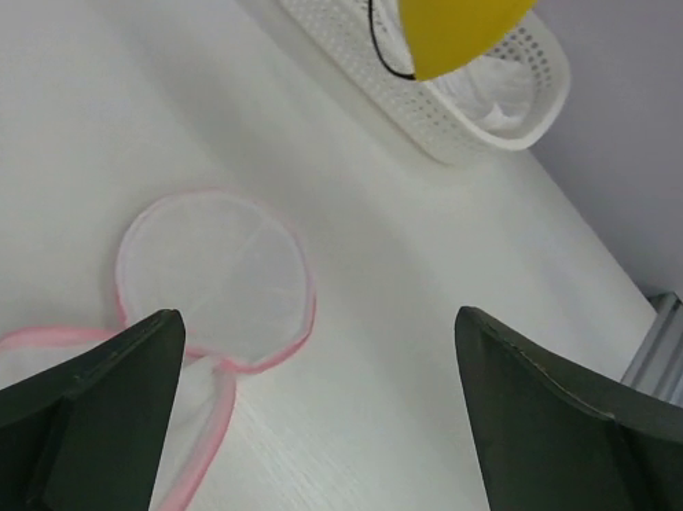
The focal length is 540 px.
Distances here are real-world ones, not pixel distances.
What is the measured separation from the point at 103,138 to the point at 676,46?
0.585 metres

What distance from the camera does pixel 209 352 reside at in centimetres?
40.5

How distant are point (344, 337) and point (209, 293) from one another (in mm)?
125

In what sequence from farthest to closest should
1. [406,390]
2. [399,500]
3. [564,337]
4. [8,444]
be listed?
[564,337] > [406,390] > [399,500] > [8,444]

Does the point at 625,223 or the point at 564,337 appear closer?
the point at 564,337

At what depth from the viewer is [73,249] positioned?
15.39 inches

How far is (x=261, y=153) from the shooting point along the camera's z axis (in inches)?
19.67

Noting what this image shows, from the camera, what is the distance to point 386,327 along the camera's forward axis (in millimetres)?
498

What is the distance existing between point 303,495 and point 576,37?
0.582 metres

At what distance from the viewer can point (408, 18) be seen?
0.363m

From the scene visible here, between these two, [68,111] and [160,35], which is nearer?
[68,111]

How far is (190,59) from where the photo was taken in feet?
1.636

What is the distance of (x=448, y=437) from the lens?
19.25 inches

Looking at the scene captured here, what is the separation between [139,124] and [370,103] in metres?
0.253

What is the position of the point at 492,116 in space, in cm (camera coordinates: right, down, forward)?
(16.3, -15.1, 58.7)

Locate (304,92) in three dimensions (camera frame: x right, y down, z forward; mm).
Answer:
(-39, -168, 550)

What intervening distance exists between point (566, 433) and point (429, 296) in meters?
0.454

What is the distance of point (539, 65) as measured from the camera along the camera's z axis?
653 millimetres

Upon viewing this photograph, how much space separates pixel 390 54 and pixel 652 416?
489 millimetres

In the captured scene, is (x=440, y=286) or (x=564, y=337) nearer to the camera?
(x=440, y=286)

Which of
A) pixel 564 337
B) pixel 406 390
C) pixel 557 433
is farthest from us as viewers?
pixel 564 337

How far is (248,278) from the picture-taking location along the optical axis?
0.448 m

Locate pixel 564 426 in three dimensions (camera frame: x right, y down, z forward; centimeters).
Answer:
(3.4, 2.6, 8.4)
